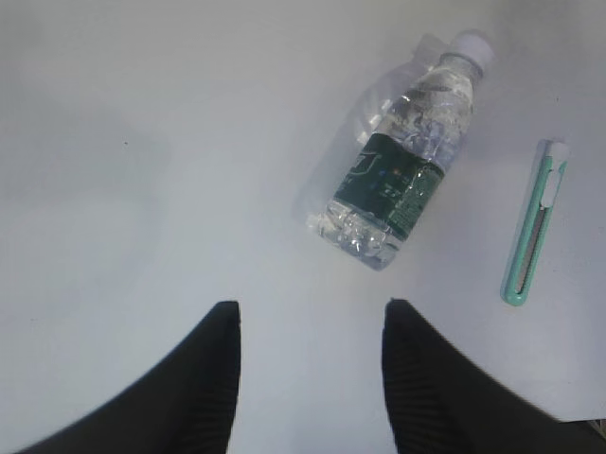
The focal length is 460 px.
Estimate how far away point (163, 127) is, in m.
0.371
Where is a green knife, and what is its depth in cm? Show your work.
Position in the image: (532, 227)
Edge pixels: (511, 303), (559, 143)
Apparent size = sqrt((559 - 511)**2 + (303 - 143)**2) = 167 px
Physical size ~ 12.8 cm
Depth = focal length * physical size / apparent size = 460 * 12.8 / 167 = 35.3 cm
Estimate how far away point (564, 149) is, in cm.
35.7
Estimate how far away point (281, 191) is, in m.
0.368
